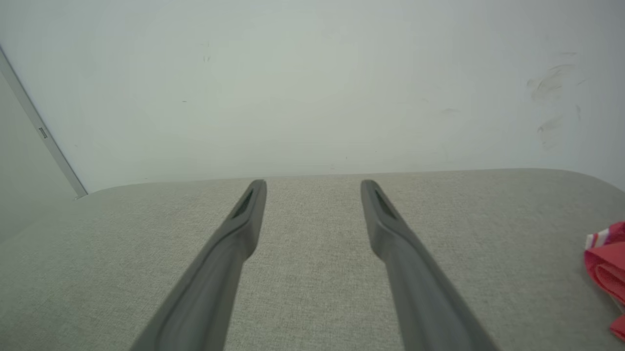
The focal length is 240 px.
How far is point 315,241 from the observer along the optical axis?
294mm

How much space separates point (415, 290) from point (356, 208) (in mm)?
284

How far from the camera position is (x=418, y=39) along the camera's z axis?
47.8cm

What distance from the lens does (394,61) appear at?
50.4 centimetres

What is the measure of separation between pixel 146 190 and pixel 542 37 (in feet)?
2.90

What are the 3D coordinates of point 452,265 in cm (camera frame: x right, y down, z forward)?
(14.1, 9.5, 23.6)

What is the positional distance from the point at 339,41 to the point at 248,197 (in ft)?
1.67

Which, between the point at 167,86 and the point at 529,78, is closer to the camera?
the point at 529,78

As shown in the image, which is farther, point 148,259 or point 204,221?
point 204,221

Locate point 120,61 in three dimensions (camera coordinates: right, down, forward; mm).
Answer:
(-520, -300, 633)

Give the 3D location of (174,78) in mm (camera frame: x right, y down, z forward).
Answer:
(-360, -246, 621)

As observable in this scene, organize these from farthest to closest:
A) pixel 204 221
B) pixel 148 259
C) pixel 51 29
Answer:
pixel 51 29
pixel 204 221
pixel 148 259

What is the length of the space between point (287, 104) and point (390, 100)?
0.24 m

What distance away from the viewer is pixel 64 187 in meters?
0.86

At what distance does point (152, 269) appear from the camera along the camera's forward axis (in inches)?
11.44

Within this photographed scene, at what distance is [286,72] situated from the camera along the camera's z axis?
556 mm

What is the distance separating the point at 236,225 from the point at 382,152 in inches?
21.84

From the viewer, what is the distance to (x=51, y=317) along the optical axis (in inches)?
9.75

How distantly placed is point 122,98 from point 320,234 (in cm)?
74.2

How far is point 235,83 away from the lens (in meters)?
0.59

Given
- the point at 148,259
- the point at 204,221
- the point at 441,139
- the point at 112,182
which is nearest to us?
the point at 148,259

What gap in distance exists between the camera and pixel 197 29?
55.5 centimetres

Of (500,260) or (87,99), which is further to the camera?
(87,99)
